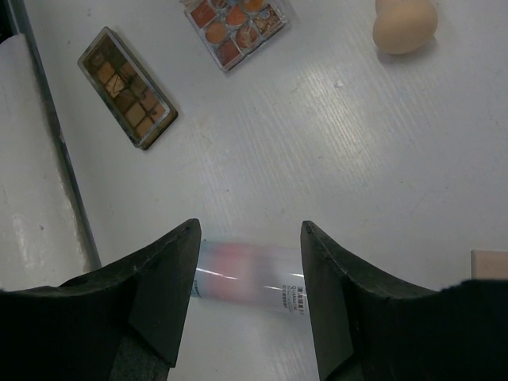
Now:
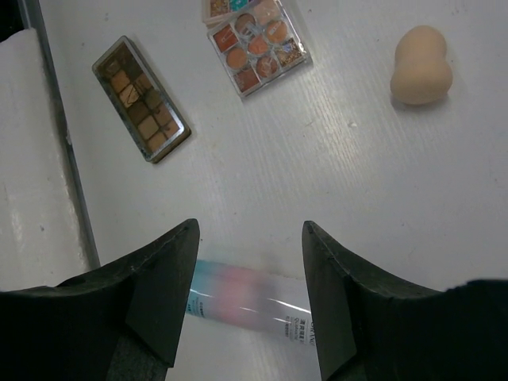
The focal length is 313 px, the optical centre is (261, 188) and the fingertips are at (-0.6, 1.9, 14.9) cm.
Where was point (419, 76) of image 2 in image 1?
[401, 19]
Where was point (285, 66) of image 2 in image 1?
[264, 33]
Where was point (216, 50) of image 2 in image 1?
[194, 27]
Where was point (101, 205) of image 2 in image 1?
[97, 197]
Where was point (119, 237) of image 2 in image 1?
[116, 228]
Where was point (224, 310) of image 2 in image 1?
[221, 287]
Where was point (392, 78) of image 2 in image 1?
[374, 28]
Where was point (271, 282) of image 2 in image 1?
[267, 253]
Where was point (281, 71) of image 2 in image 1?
[261, 39]
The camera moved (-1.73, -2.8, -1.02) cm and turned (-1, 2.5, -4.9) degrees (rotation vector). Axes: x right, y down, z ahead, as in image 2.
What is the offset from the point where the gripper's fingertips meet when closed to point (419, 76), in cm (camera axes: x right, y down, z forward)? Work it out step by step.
In image 1: (401, 19)
Lens distortion: small
With the camera's turn undone = (401, 19) rotated by (1, -2.5, 4.9) degrees = (400, 27)
Parallax in y = 27 - 76 = -49 px
Pixels from centre = 27 - 188 = -161 px
Depth = (focal length × move down - pixels from centre × move ahead) / parallax = (313 × (-2.8) - (-161) × (-1.02)) / (-49) = (-876.4 - 164.22) / (-49) = -1040.62 / (-49) = 21.2 cm
Right of the camera ≈ 10.9 cm
Down from the camera ≈ -7.7 cm
Offset = (right, down, depth) - fingertips = (10.9, -7.7, 21.2) - (-0.6, 1.9, 14.9) = (11.5, -9.6, 6.3) cm
Would the fingertips close on that exact spot? no
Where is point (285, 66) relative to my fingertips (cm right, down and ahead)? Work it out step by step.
In image 1: (264, 33)
Lens distortion: small
With the camera's turn undone = (264, 33) rotated by (1, -2.5, 4.9) degrees = (264, 26)
Parallax in y = 26 - 66 = -40 px
Pixels from centre = 26 - 188 = -162 px
Depth = (focal length × move down - pixels from centre × move ahead) / parallax = (313 × (-2.8) - (-162) × (-1.02)) / (-40) = (-876.4 - 165.24) / (-40) = -1041.64 / (-40) = 26.0 cm
Right of the camera = (x - centre x) × depth / focal length = (285 - 261) × 26.0 / 313 = 2.0 cm
Down from the camera = (y - centre y) × depth / focal length = (66 - 188) × 26.0 / 313 = -10.1 cm
Offset = (right, down, depth) - fingertips = (2.0, -10.1, 26.0) - (-0.6, 1.9, 14.9) = (2.6, -12.0, 11.1) cm
Would the fingertips close on that exact spot? no
